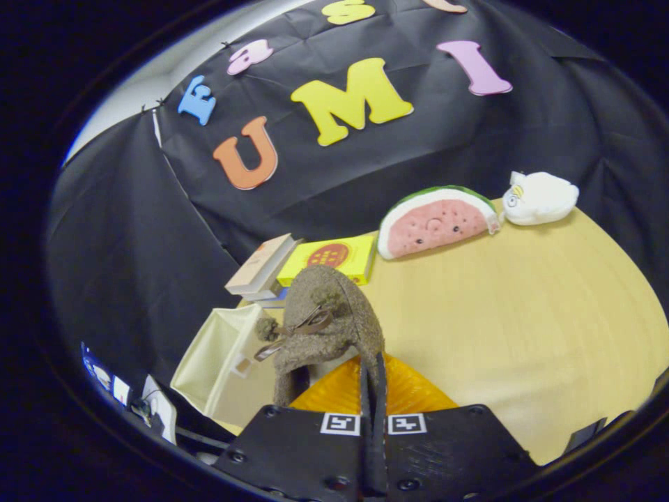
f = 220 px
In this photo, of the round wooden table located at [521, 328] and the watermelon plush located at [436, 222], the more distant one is the watermelon plush.
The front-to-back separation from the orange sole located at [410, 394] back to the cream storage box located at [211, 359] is 12.9 in.
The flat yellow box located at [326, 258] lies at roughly 24.6 in from the camera.
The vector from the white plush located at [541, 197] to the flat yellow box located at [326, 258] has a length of 22.8 in.
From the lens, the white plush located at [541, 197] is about 12.7 in away.
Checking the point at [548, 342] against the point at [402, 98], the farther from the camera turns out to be the point at [402, 98].
